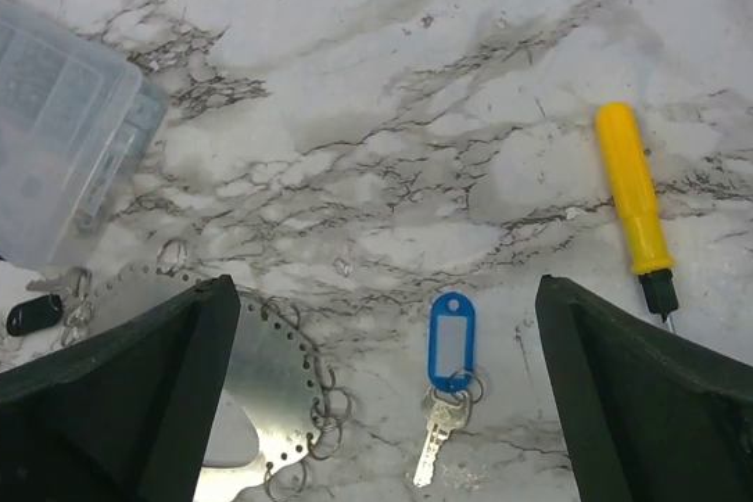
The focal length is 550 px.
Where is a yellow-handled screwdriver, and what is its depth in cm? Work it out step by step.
Location: (633, 203)
Edge pixels: (610, 102), (665, 322)
Span in the image = √((665 - 610)² + (322 - 102)²) = 227 px
Actual span ≈ 10.3 cm
Distance = focal length × actual span / span in the image = 550 × 10.3 / 227 = 25.0 cm
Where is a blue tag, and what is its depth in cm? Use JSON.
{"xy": [449, 339], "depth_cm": 27.1}
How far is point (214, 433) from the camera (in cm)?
30.4
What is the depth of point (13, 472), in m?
0.067
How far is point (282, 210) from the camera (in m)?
0.312
